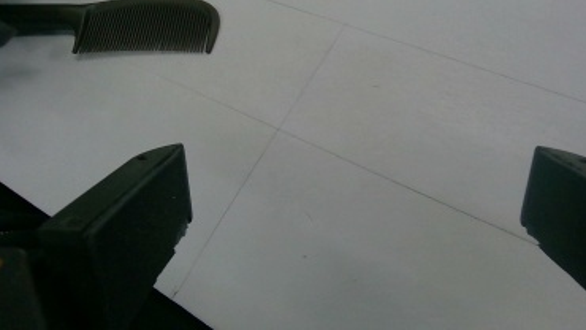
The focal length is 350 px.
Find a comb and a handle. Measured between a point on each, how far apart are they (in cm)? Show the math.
Comb: at (154, 23), depth ≈ 26.1 cm
Handle: at (37, 19), depth ≈ 26.5 cm
Gap in the image plane ≈ 9.3 cm
Depth gap = 26.5 − 26.1 = 0.4 cm
Straight-line distance = √(gap in the image plane² + depth gap²) = √(9.3² + 0.4²) = 9.3 cm
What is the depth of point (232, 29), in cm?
25.5
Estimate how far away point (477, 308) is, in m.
0.163
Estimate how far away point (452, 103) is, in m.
0.211
